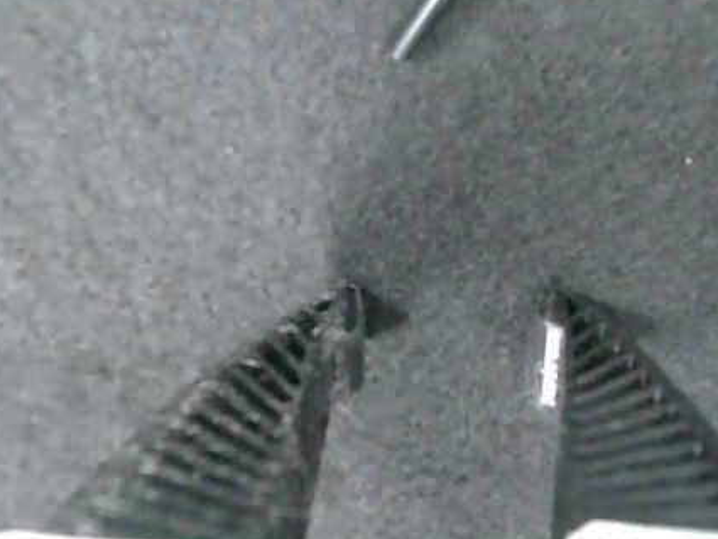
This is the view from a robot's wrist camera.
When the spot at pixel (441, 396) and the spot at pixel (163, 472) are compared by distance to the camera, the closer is the spot at pixel (163, 472).
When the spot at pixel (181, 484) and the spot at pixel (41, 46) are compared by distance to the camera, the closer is the spot at pixel (181, 484).
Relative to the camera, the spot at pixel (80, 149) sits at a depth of 115mm.
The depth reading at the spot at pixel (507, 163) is 110mm.
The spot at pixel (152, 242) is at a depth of 122mm.
